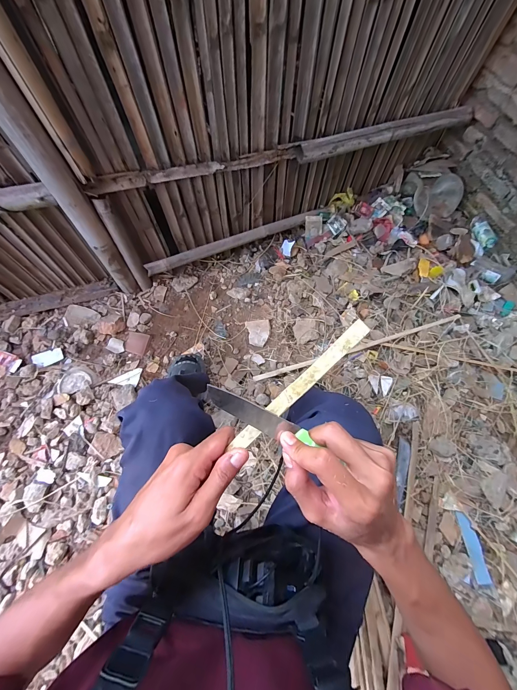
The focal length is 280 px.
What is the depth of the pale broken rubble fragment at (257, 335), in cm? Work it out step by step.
Opposite edges: (258, 319), (258, 347)
Real span ≈ 11.0 cm
Span in pixels = 347 - 319 = 28 px
Depth = focal length × real span / span in pixels = 280 × 11.0 / 28 = 110.0 cm
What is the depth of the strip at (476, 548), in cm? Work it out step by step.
Opposite edges: (462, 512), (485, 586)
Real span ≈ 23.0 cm
Span in pixels = √((485 - 462)² + (586 - 512)²) = 77 px
Depth = focal length × real span / span in pixels = 280 × 23.0 / 77 = 83.6 cm
